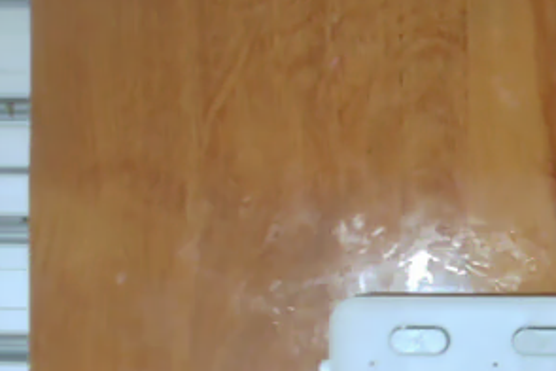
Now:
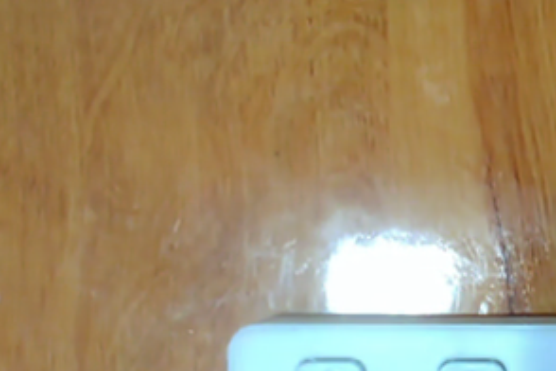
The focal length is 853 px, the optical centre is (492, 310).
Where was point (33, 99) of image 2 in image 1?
[158, 105]
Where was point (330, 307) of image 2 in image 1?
[412, 287]
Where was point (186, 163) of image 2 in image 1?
[289, 161]
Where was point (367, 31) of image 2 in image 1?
[450, 45]
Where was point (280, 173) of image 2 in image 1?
[371, 169]
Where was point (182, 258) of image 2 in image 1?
[284, 243]
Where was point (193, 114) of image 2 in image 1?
[297, 118]
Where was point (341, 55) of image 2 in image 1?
[425, 67]
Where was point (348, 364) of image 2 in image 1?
[435, 331]
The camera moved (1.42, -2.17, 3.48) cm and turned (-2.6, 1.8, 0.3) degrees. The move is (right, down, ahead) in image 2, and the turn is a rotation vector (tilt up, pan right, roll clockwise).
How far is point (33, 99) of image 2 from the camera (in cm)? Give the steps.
Same point in image 1: (158, 105)
Lens distortion: small
Without the rotation = (158, 105) rotated by (2.6, -1.8, -0.3) degrees = (121, 62)
Parallax in x = 121 - 33 = 88 px
Pixels from centre = 121 - 492 = -371 px
Depth = (focal length × move right - pixels from centre × move ahead) / parallax = (853 × 1.42 - (-371) × 3.48) / 88 = (1211.26 - (-1291.08)) / 88 = 2502.34 / 88 = 28.4 cm
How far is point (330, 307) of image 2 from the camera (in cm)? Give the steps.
Same point in image 1: (412, 287)
Lens distortion: small
Without the rotation = (412, 287) rotated by (2.6, -1.8, -0.3) degrees = (384, 249)
Parallax in y = 249 - 307 = -58 px
Pixels from centre = 249 - 310 = -61 px
Depth = (focal length × move down - pixels from centre × move ahead) / parallax = (853 × (-2.17) - (-61) × 3.48) / (-58) = (-1851.01 - (-212.28)) / (-58) = -1638.73 / (-58) = 28.3 cm
